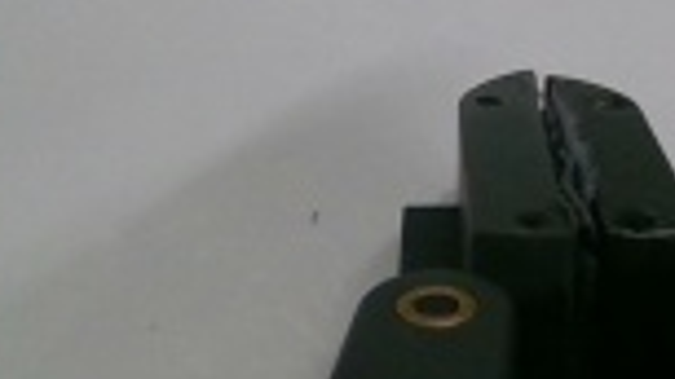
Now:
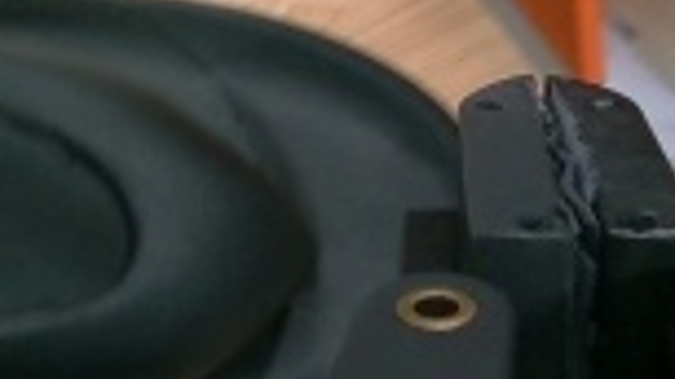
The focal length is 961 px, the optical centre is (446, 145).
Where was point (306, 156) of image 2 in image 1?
out of view
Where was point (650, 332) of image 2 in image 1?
on the gripper
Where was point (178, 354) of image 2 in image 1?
out of view
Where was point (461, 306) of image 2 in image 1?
on the gripper
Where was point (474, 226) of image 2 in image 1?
on the gripper
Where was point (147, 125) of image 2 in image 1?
out of view
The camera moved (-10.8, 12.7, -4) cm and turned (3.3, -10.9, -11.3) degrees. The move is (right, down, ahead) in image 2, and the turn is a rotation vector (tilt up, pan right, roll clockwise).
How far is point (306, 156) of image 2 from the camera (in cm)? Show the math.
Same point in image 1: out of view, so can't triangulate
Estimated depth ~ 22.4 cm
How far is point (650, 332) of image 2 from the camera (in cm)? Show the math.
Same point in image 1: it moves with the camera, so can't triangulate
Estimated depth ~ 8.4 cm
